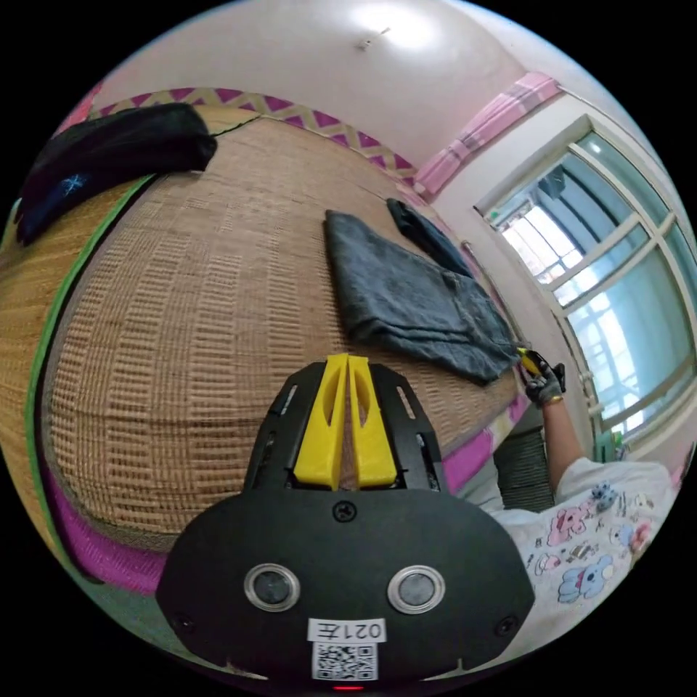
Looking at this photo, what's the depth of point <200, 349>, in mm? 137 mm
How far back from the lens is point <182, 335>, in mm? 132 mm
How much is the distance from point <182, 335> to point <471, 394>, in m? 0.432 m
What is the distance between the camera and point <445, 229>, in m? 1.247 m
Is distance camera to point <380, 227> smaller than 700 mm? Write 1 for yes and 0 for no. 1
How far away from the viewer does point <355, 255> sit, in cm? 30.1 cm
